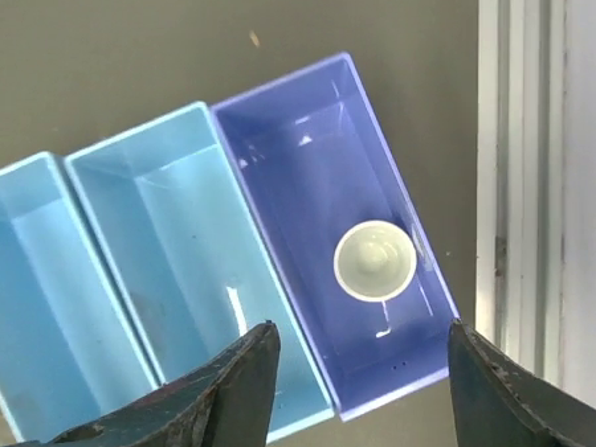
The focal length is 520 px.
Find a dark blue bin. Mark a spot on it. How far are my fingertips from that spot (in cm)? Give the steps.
Where the fingertips would meet: at (362, 335), depth ≈ 14.9 cm
Dark blue bin: at (318, 175), depth ≈ 32.6 cm
Ahead = object depth − fingertip depth = 32.6 − 14.9 = 17.7 cm
Right of the fingertips ≈ -3.2 cm
Down from the fingertips ≈ -7.6 cm
Total distance = √(ahead² + right² + down²) = √(17.7² + (-3.2)² + (-7.6)²) = 19.5 cm
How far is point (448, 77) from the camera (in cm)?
33.0
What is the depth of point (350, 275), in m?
0.297
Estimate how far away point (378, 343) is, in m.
0.328
